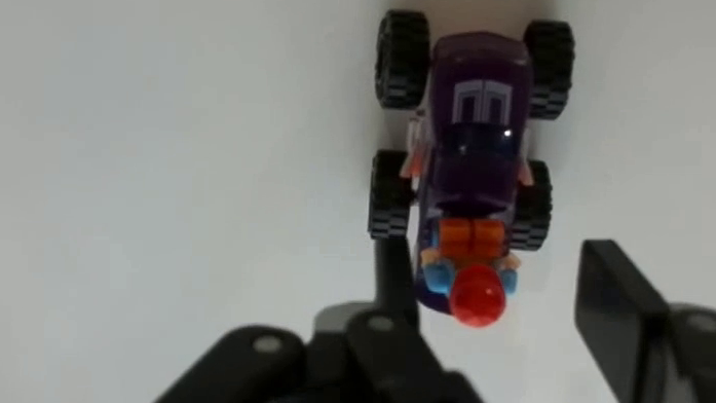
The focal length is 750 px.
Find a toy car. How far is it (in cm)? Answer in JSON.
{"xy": [482, 83], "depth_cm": 18.4}
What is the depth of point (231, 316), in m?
0.26
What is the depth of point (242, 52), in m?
0.22
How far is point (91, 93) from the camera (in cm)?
23.1
